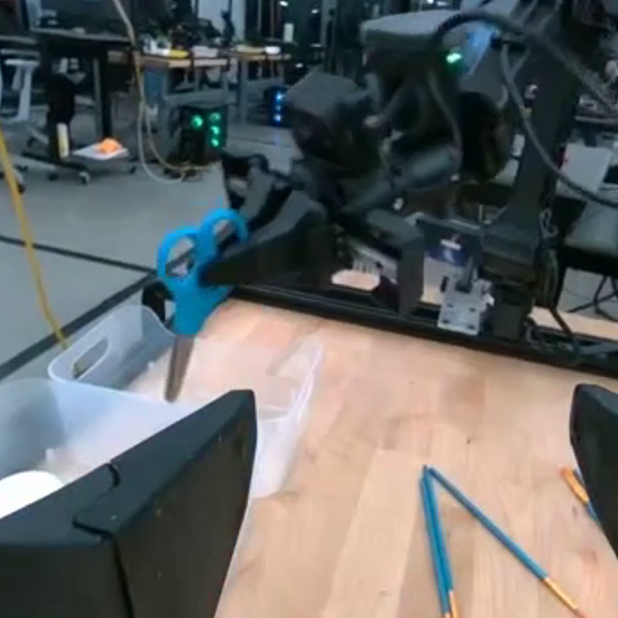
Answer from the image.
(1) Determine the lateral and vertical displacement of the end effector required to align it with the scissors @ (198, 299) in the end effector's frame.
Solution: Left by 10.2 cm, down by 5.7 cm.
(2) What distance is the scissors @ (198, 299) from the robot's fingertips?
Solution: 24.9 cm.
